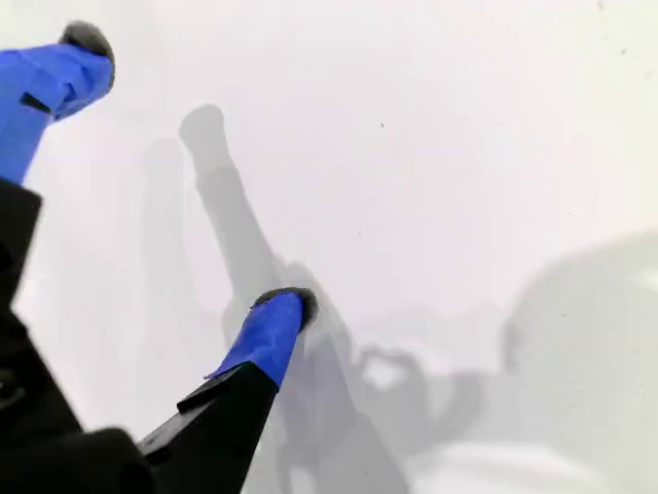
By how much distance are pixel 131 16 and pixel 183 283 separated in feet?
0.263

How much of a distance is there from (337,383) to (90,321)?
10.1 cm

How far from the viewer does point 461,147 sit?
101 millimetres

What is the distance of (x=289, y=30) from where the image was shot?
11.5 cm

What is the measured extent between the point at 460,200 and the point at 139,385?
0.129 meters

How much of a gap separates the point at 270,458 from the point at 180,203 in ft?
0.271

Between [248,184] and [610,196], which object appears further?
[248,184]

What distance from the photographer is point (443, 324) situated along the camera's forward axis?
110mm

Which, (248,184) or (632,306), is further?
(248,184)

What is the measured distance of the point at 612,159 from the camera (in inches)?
3.53

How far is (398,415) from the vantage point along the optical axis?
4.74 inches

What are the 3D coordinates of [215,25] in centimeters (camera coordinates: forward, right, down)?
(12.4, -3.1, -5.9)

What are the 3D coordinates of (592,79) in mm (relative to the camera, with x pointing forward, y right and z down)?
(89, 49, -32)

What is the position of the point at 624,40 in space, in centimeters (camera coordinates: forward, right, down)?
(8.5, 5.4, -3.8)

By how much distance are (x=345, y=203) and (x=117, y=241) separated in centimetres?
8.6

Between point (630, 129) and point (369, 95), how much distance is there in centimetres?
5.3

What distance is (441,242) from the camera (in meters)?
0.106

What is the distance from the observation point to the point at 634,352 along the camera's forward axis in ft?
0.308

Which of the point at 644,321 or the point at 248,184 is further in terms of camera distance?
the point at 248,184

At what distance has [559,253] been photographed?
97 millimetres

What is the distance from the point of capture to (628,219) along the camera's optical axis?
9.0 centimetres
